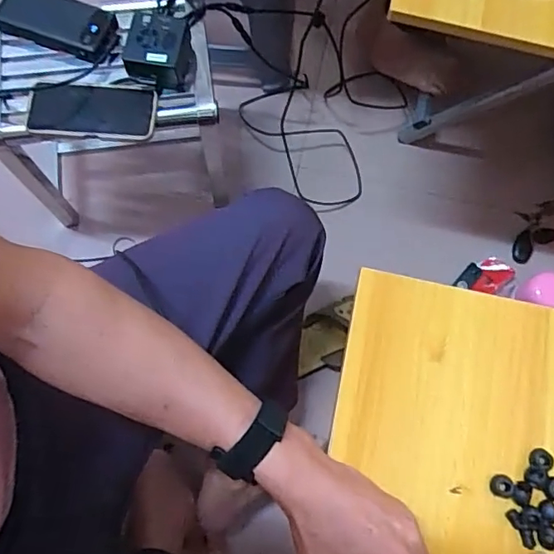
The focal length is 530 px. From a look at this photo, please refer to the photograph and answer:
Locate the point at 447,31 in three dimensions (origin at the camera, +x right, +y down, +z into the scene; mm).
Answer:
(176, -254, 547)

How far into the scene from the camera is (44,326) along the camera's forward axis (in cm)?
34.6

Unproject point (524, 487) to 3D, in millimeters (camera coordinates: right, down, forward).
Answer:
(195, 166, 418)

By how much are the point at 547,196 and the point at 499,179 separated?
0.301ft

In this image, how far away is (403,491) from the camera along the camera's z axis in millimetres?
423

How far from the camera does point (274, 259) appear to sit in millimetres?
621

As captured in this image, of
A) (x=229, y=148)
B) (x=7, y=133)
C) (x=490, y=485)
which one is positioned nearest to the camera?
(x=490, y=485)

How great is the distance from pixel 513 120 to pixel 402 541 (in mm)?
881

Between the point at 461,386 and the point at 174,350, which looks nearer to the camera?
the point at 174,350

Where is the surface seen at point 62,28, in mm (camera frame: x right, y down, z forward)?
(-271, -314, 669)

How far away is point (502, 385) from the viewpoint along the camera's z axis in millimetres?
451

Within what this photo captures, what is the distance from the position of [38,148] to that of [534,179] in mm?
874

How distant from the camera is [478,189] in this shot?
3.358 feet

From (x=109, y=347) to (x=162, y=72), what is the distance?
41.5cm

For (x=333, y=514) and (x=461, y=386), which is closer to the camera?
(x=333, y=514)

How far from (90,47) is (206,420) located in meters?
0.513

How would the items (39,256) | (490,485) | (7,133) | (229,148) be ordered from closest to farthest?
1. (39,256)
2. (490,485)
3. (7,133)
4. (229,148)

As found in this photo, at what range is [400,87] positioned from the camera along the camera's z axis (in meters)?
0.999

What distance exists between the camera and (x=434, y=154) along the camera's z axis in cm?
102.4

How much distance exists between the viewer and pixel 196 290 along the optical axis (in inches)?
23.71

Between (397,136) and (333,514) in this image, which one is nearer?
(333,514)

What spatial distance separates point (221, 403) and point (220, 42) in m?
0.700

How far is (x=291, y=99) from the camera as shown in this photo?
3.276ft
